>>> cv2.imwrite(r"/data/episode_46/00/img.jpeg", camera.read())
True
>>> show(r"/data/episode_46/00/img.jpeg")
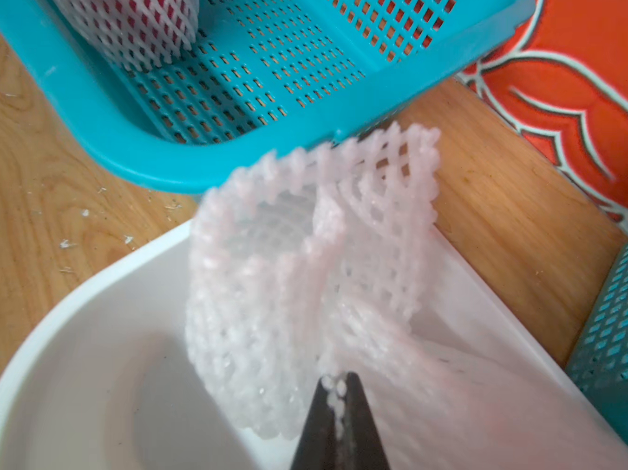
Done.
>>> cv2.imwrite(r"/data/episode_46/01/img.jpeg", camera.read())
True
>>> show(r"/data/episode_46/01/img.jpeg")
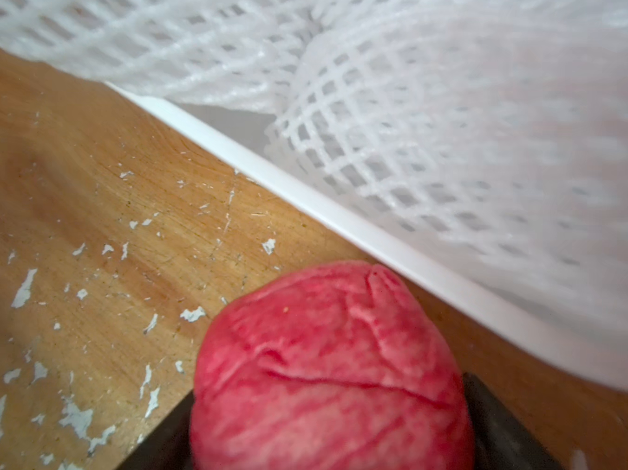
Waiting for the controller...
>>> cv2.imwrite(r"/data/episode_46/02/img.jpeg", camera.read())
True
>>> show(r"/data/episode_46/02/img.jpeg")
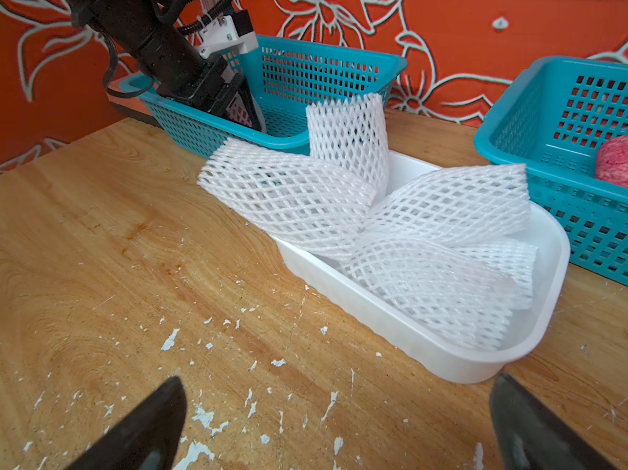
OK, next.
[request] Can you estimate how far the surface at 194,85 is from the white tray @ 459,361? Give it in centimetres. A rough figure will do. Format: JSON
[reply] {"answer_cm": 40}
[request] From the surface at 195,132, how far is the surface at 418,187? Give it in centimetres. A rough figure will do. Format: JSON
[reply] {"answer_cm": 33}
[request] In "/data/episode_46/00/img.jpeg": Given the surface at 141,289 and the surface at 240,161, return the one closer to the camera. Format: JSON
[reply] {"answer": "surface at 240,161"}
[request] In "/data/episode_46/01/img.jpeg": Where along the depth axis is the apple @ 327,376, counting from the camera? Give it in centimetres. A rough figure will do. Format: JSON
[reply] {"answer_cm": 7}
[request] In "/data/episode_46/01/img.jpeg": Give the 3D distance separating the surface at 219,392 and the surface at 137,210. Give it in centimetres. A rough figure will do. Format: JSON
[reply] {"answer_cm": 14}
